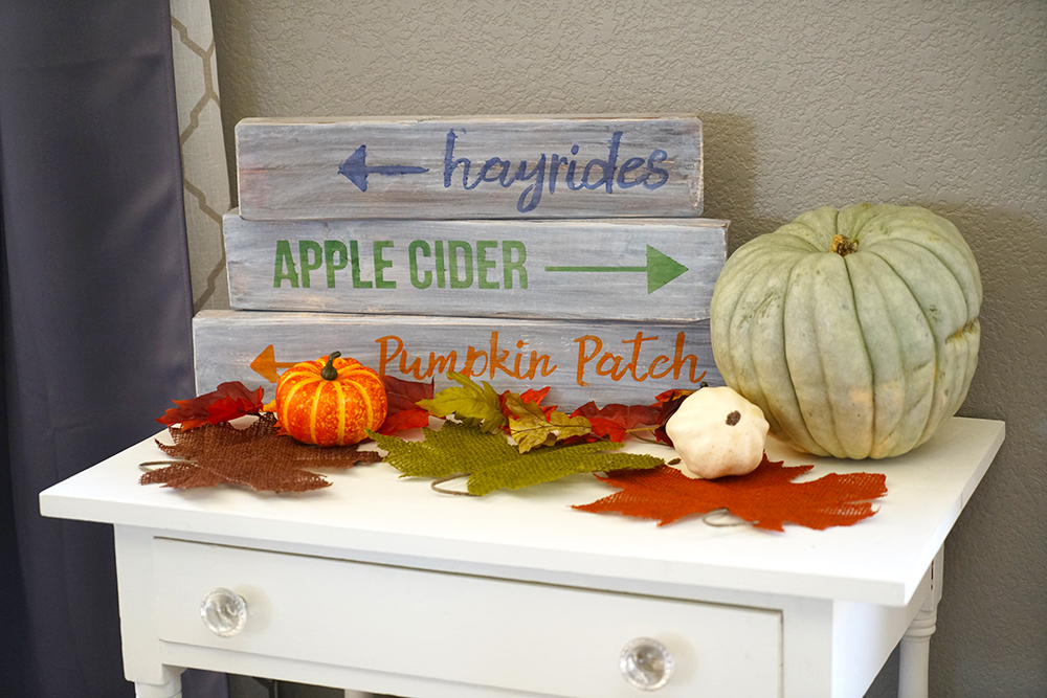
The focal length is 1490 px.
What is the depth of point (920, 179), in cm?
133.0
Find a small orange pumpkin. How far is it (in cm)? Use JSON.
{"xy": [330, 401], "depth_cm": 123.9}
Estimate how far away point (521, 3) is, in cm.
142.8
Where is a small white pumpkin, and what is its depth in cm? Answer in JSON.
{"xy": [717, 433], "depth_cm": 112.3}
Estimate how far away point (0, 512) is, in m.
1.480
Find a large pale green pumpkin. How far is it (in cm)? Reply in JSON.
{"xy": [851, 328], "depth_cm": 111.6}
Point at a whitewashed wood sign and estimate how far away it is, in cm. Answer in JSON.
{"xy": [461, 353], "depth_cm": 135.1}
